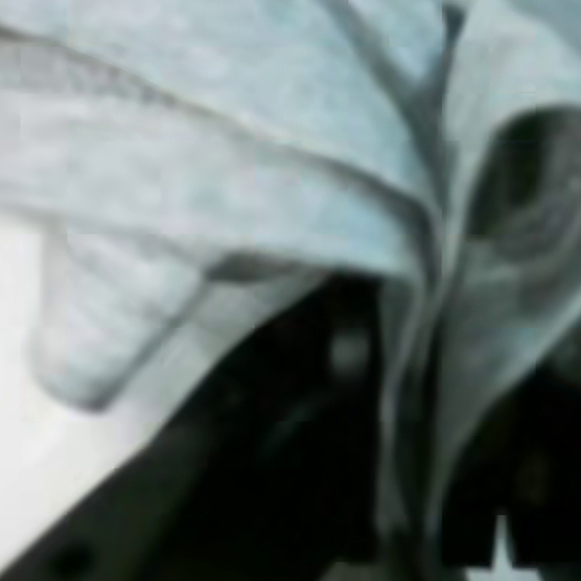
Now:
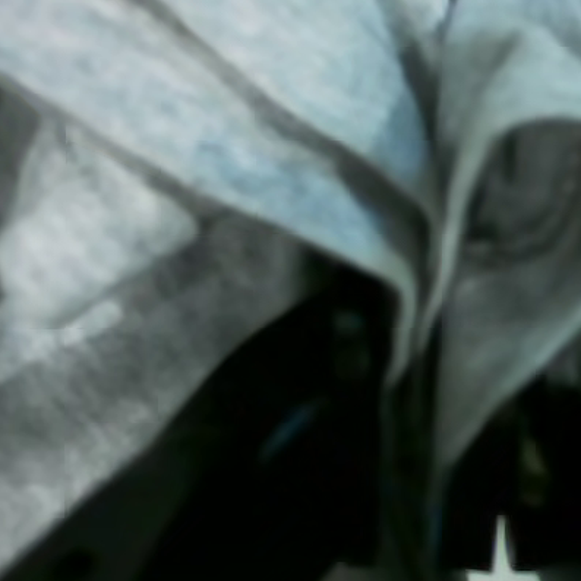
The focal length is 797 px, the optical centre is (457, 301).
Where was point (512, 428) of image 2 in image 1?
on the gripper
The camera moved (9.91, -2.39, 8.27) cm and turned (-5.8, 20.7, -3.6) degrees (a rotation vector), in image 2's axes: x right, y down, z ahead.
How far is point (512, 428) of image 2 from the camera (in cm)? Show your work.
Same point in image 1: it moves with the camera, so can't triangulate
Depth ≈ 9.8 cm
